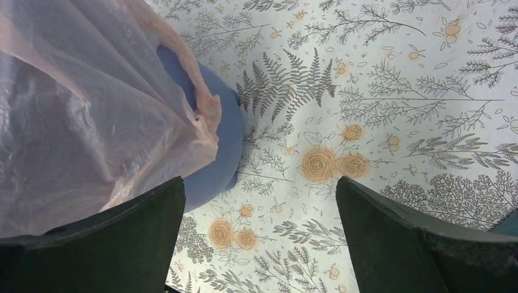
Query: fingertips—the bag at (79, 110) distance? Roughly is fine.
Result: approximately 11 cm
